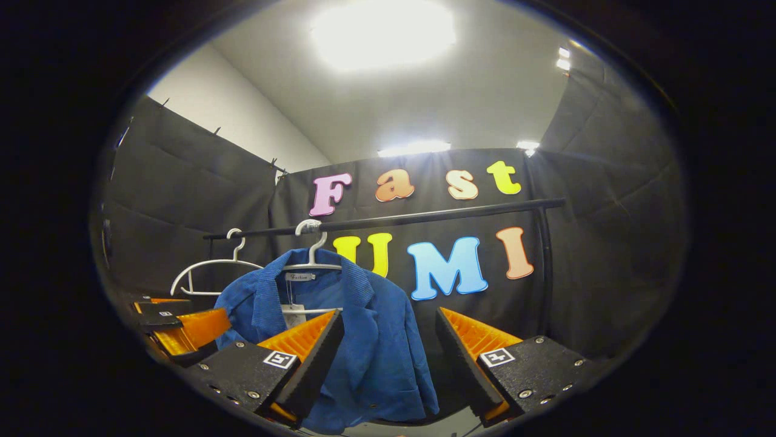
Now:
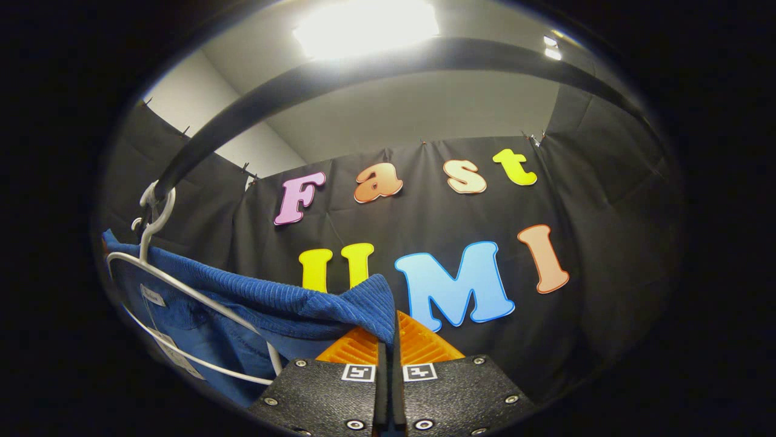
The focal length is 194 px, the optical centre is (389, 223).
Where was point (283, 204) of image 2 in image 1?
[316, 199]
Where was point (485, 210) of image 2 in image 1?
[475, 213]
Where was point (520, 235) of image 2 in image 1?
[498, 234]
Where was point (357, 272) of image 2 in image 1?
[379, 254]
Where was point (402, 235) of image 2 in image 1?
[412, 228]
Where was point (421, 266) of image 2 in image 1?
[425, 251]
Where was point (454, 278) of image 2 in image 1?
[447, 261]
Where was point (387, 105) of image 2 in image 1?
[399, 105]
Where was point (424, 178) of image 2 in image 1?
[431, 184]
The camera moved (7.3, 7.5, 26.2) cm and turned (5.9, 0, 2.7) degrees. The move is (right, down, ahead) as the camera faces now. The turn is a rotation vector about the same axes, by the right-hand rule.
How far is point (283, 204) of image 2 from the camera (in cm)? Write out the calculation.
In image 1: (316, 199)
Lens distortion: too large to triangulate
Depth ≈ 86.3 cm
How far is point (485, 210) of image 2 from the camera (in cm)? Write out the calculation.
In image 1: (475, 213)
Lens distortion: too large to triangulate
Depth ≈ 66.9 cm
